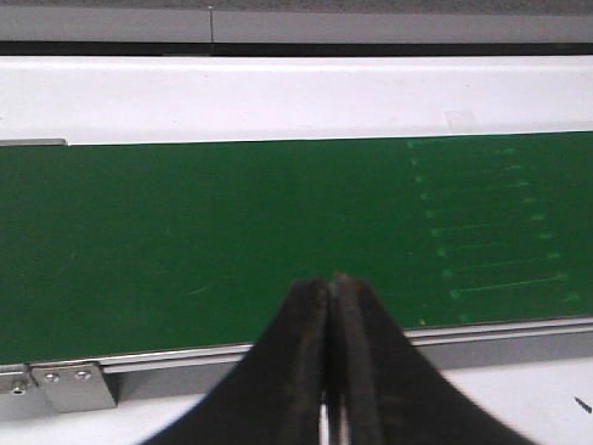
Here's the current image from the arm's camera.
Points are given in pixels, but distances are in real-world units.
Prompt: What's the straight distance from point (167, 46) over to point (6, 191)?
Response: Roughly 236 mm.

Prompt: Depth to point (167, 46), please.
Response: Roughly 557 mm.

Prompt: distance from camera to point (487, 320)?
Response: Roughly 351 mm.

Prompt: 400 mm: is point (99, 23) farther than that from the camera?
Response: Yes.

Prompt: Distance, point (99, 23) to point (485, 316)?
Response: Roughly 407 mm.

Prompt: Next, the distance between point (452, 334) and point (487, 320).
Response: Roughly 22 mm.

